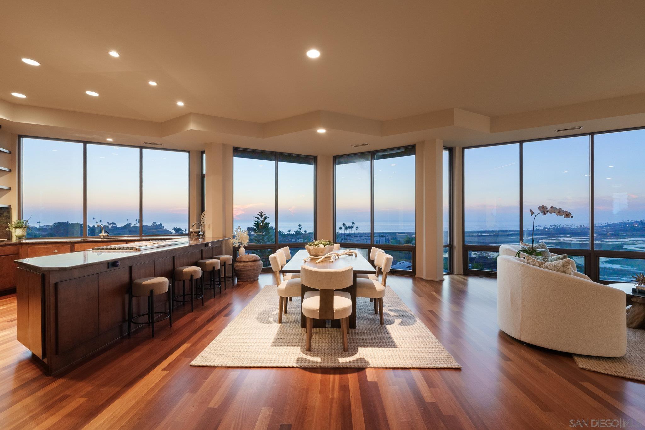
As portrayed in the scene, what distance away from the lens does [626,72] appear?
3793 mm

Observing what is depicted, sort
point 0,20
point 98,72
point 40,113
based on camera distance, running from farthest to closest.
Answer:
1. point 40,113
2. point 98,72
3. point 0,20

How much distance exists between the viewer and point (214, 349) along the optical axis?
2.83 meters

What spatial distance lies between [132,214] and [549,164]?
9.02 metres

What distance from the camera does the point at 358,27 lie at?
2.90m

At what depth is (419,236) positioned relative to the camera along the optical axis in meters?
6.26

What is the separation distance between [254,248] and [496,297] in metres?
4.97

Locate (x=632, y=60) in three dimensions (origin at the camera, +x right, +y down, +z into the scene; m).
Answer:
(3.83, -1.91, 3.51)

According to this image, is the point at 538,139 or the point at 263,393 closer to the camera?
the point at 263,393

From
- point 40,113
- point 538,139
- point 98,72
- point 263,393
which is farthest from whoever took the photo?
point 538,139

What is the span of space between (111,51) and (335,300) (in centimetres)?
380

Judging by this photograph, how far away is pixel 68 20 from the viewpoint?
275 centimetres

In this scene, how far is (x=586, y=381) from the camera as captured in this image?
227cm

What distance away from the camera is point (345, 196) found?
24.0ft

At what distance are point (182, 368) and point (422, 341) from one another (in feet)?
7.66

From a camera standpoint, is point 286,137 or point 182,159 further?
point 182,159

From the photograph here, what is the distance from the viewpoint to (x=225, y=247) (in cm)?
621

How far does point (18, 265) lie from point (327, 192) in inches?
225

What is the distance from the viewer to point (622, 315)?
8.25ft

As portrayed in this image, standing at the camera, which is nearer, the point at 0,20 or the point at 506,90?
the point at 0,20

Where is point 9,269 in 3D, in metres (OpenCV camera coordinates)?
(-5.18, 0.90, 4.70)

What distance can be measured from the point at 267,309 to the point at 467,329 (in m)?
2.60

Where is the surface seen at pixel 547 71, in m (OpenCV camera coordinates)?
(2.96, -1.89, 3.73)
